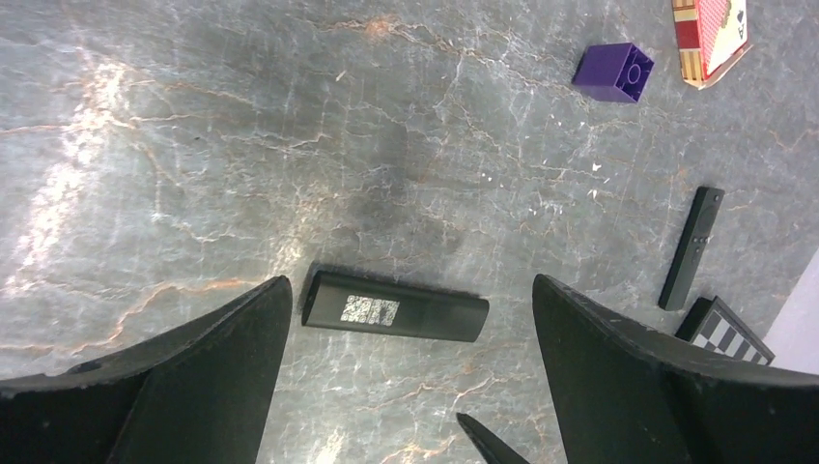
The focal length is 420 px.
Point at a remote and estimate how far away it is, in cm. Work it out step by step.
Position in the image: (694, 237)
Opposite edges: (669, 311), (712, 187)
Apparent span = √((712 − 669)² + (311 − 187)²) = 131 px
True span ≈ 15.0 cm
Distance = focal length × true span ÷ apparent span = 420 × 15.0 ÷ 131 = 48.1 cm
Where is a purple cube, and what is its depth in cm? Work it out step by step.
Position in the image: (615, 67)
Opposite edges: (582, 58), (644, 83)
Apparent span = √((644 − 582)² + (83 − 58)²) = 67 px
True span ≈ 4.9 cm
Distance = focal length × true span ÷ apparent span = 420 × 4.9 ÷ 67 = 30.7 cm
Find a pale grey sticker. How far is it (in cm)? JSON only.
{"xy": [365, 309], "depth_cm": 28.6}
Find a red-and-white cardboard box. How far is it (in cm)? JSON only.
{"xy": [709, 19], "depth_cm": 35.1}
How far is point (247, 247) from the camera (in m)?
0.25
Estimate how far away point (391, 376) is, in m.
0.34
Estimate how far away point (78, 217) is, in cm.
20.7
